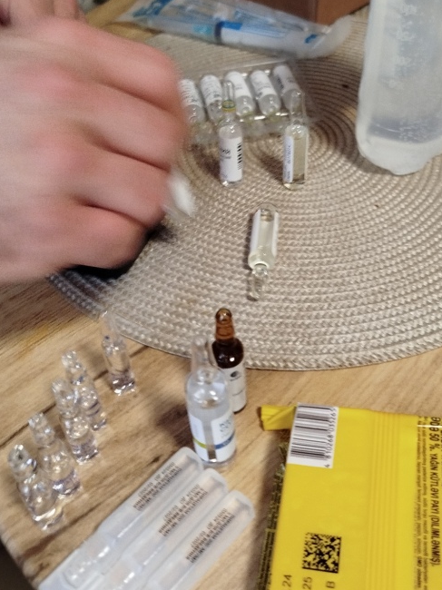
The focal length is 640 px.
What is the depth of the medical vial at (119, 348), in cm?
30.0
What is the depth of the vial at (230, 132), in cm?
40.8
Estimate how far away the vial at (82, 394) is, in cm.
28.5
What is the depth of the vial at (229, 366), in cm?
29.1
